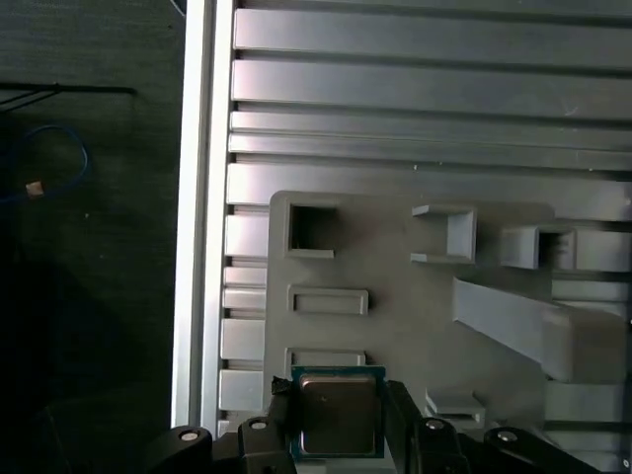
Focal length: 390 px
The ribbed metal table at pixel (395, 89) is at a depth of 30 centimetres.
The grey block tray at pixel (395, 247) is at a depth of 29 centimetres.
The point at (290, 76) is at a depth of 30 centimetres.
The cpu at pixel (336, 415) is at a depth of 15 centimetres.
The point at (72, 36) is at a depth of 114 centimetres.
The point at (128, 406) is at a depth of 115 centimetres.
